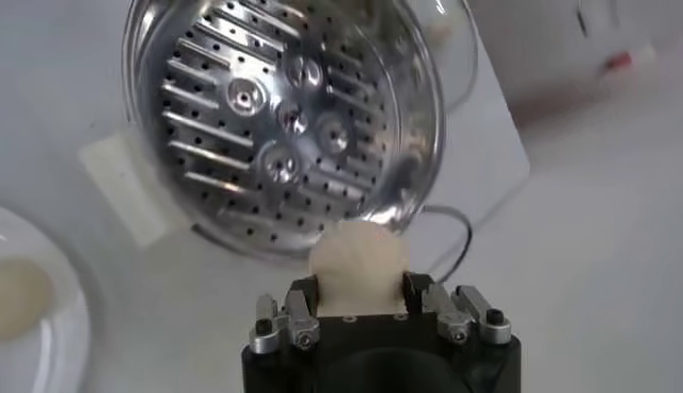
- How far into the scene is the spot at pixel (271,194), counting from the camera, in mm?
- Approximately 357 mm
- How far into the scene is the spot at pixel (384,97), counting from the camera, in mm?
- Approximately 428 mm
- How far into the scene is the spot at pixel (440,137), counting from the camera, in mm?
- Approximately 372 mm
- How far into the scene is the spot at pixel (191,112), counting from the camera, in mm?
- Approximately 319 mm
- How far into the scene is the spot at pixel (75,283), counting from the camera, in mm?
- Approximately 374 mm
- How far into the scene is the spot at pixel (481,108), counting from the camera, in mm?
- Approximately 710 mm
